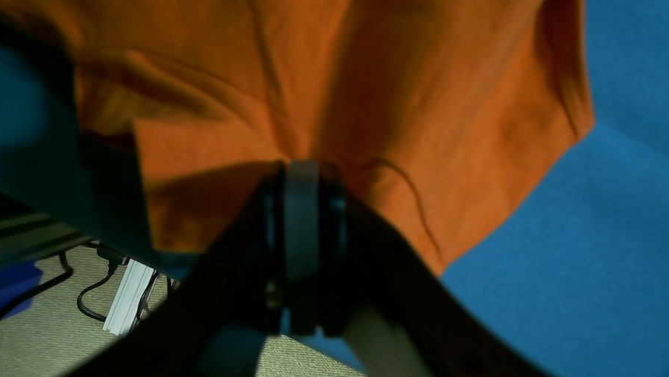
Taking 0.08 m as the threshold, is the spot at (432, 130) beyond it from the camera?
yes
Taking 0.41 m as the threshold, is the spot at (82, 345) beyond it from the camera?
yes
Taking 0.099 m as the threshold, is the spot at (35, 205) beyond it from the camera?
yes
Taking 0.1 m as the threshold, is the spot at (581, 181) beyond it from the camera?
yes
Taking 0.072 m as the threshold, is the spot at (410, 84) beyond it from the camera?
yes
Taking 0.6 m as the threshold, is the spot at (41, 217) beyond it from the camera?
no
